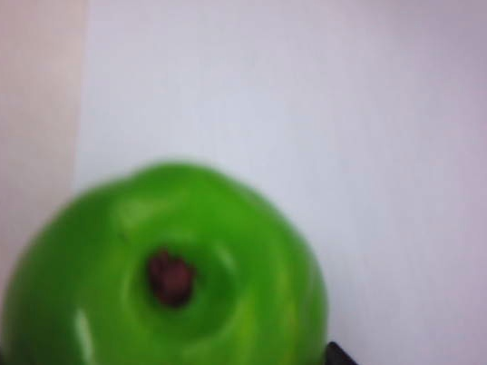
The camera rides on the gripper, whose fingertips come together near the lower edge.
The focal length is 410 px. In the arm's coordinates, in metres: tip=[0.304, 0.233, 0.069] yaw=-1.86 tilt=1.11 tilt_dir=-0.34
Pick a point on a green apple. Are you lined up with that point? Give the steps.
Green apple: pixel (164, 307)
Where the gripper would land, going straight down: (163, 347)
Gap right in the picture ≈ -0.001 m
Gap up in the picture ≈ 0.002 m
Picture right, in the arm's axes = (cos(yaw), sin(yaw)) = (cos(-1.86), sin(-1.86)) = (-0.285, -0.958)
Picture up, in the arm's axes = (-sin(yaw), cos(yaw)) = (0.958, -0.285)
Move = gap right · picture right + gap up · picture up = -0.001 · (-0.285, -0.958) + 0.002 · (0.958, -0.285) = (0.002, 0.000) m
New position = tip + move = (0.304, 0.233) + (0.002, 0.000) = (0.306, 0.233) m
Distance to move = √(0.002² + 0.000²) = 0.002 m
Lined up (within 0.02 m)? 0.002 < 0.02, so yes
